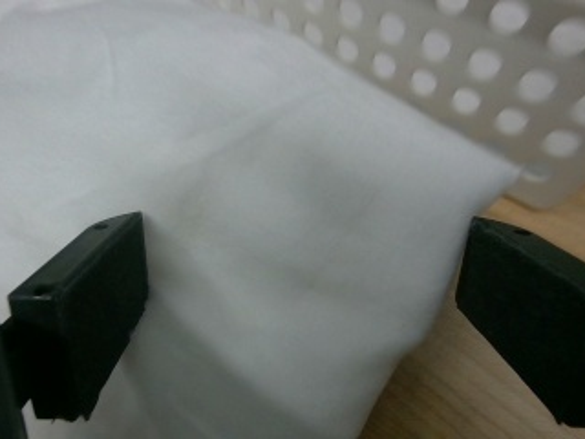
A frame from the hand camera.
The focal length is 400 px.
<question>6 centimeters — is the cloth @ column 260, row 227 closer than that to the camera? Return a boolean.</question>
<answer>False</answer>
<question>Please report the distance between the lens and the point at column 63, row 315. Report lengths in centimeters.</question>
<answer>6.2 centimeters</answer>
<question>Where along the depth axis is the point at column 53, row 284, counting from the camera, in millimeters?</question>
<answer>65 millimeters</answer>
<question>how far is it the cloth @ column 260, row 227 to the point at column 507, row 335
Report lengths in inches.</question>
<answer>2.5 inches</answer>
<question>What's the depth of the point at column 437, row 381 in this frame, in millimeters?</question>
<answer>130 millimeters</answer>
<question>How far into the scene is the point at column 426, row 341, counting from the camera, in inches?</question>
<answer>5.4 inches</answer>
